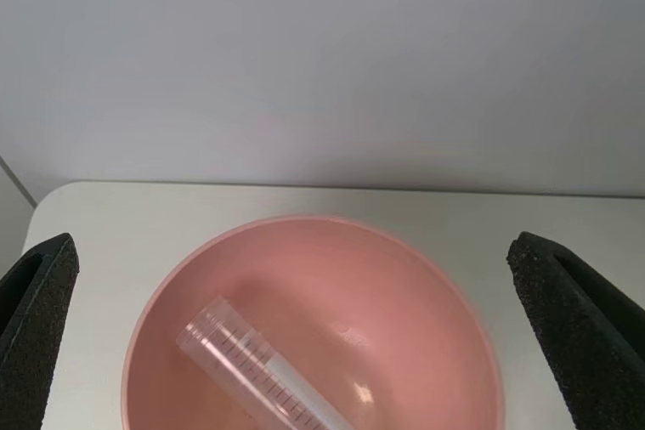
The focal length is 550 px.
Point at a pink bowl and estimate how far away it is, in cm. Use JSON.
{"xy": [346, 298], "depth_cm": 27.7}
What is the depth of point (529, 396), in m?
0.283
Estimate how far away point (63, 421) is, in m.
0.294
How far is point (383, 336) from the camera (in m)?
0.273
